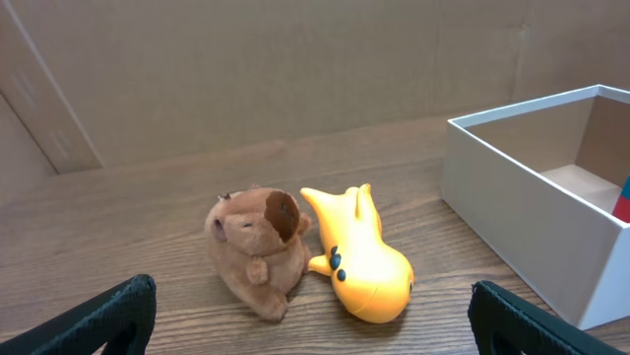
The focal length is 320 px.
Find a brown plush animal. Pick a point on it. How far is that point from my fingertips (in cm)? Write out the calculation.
Where the fingertips would meet: at (313, 292), depth ~ 9.5 cm
Brown plush animal: at (257, 225), depth ~ 24.5 cm
Ahead = object depth - fingertip depth = 24.5 - 9.5 = 15.0 cm
Right of the fingertips ~ -4.4 cm
Down from the fingertips ~ 0.2 cm
Distance = sqrt(ahead**2 + right**2 + down**2) = sqrt(15.0**2 + (-4.4)**2 + 0.2**2) = 15.6 cm
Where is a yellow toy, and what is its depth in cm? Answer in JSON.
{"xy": [368, 269], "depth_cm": 23.6}
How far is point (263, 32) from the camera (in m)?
0.515
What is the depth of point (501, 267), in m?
0.289
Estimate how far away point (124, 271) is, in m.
0.361
